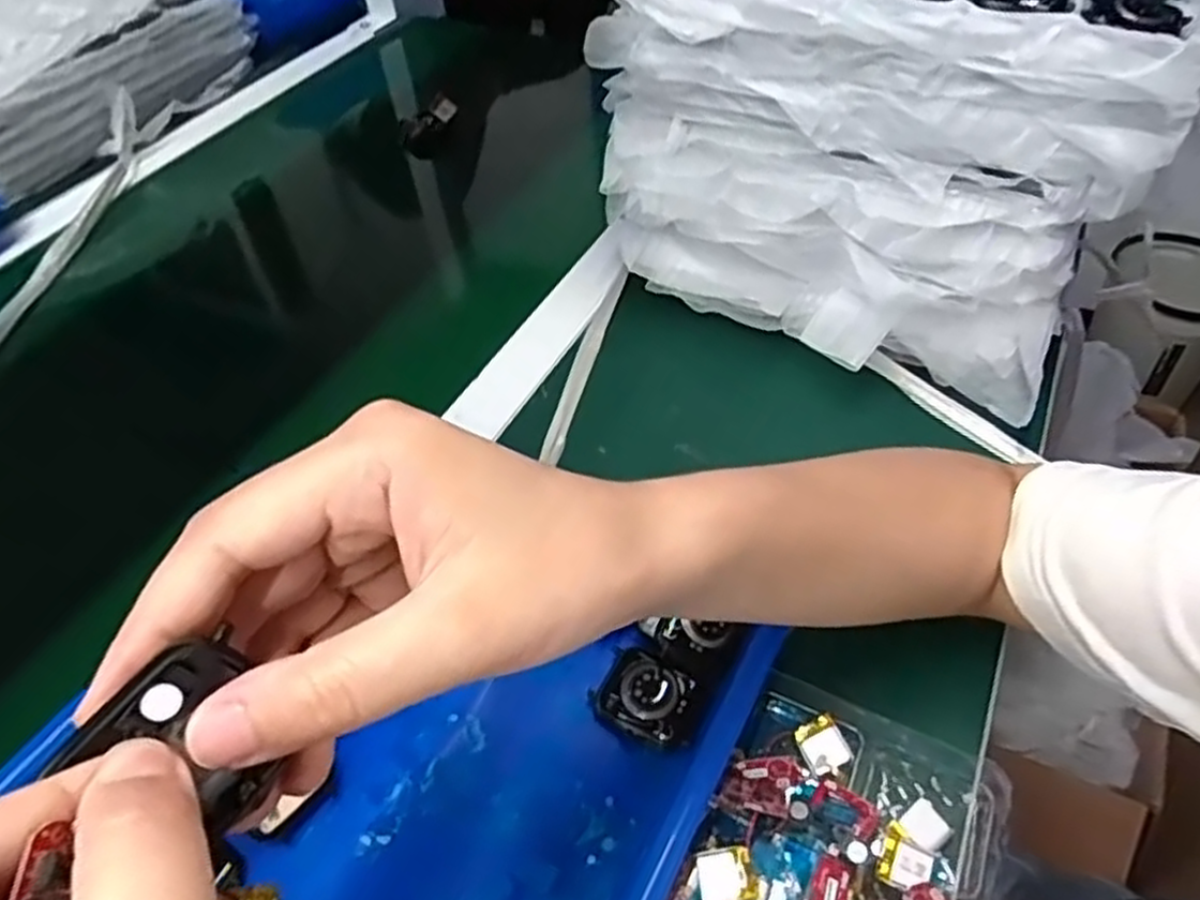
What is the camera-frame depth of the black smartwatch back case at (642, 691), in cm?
34.8
